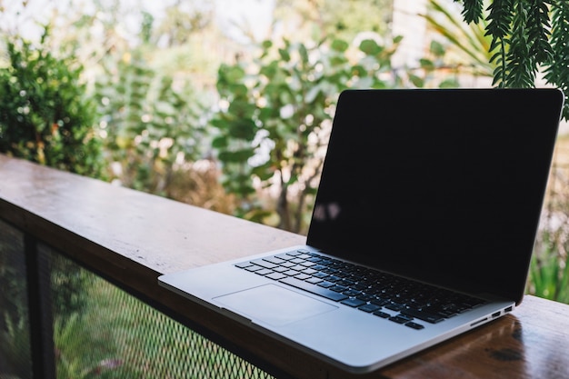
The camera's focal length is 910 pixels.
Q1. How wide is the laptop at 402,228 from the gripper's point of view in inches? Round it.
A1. About 11 in, judging by the image.

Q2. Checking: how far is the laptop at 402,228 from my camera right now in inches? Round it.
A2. Roughly 40 in from the viewpoint.

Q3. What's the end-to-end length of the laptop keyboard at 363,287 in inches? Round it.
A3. Looks like 10 in.

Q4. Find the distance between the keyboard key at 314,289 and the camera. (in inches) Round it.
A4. It's about 37 in away.

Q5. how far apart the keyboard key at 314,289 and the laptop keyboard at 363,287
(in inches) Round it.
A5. I get 2 in.

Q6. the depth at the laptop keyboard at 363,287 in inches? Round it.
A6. 37 in, roughly.

